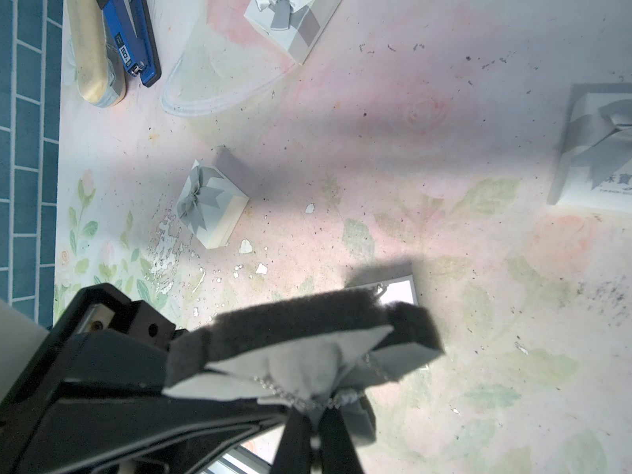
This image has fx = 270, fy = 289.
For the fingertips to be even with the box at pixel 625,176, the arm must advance 12.3 centimetres.
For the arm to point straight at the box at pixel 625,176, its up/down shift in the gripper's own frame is 4.6 centimetres up.
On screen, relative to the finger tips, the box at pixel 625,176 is higher.
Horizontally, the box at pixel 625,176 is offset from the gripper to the right.
